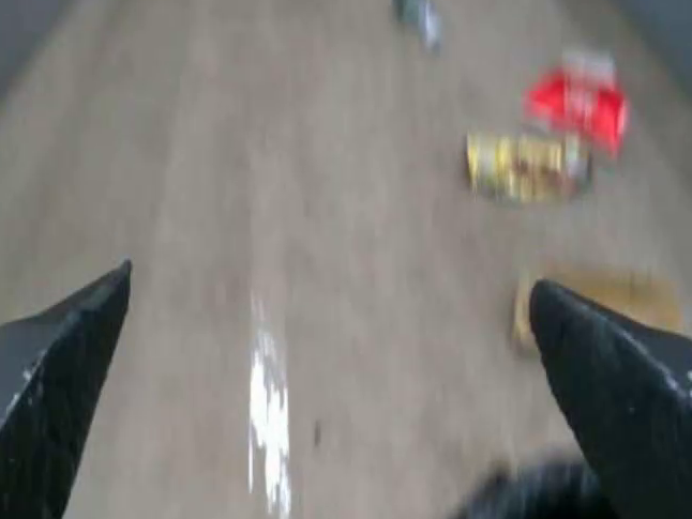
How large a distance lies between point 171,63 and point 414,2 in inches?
18.96

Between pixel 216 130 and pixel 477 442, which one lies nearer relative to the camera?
pixel 477 442

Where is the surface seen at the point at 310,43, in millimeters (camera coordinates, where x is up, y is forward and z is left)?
(320, 1054, 72)

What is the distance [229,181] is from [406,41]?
472mm

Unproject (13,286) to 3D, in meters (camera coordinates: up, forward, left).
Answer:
(-0.025, 0.642, 0.434)

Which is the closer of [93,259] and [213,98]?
[93,259]

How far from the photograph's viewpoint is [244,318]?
0.643 metres

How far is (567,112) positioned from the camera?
2.949 feet

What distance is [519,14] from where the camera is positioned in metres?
1.164

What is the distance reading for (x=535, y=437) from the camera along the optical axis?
580mm

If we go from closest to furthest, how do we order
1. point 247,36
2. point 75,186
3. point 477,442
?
point 477,442, point 75,186, point 247,36

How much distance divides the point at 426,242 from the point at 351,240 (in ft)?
0.339

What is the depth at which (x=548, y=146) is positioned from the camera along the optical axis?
0.867m

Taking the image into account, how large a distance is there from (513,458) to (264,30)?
2.621 feet

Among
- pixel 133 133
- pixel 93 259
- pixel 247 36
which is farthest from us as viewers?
pixel 247 36

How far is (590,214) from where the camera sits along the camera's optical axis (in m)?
0.799

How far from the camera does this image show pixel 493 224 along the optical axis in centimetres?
77.3

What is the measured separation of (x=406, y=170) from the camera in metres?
0.831

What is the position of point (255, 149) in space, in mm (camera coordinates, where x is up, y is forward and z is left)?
(133, 842, 146)

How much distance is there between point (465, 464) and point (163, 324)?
37.0 cm

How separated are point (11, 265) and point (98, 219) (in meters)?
0.123

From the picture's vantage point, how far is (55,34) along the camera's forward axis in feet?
3.385
